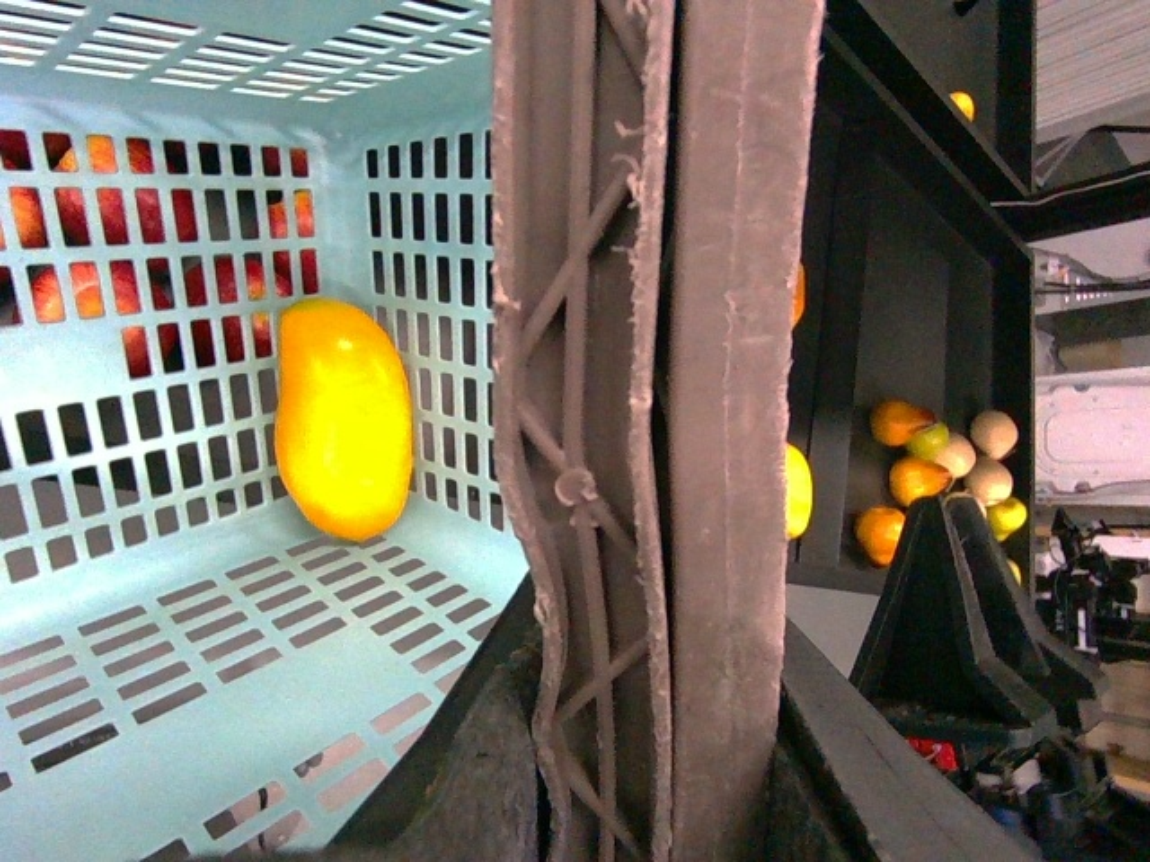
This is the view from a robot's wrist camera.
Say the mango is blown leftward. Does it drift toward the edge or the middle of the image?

the edge

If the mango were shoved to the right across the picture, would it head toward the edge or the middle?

the middle

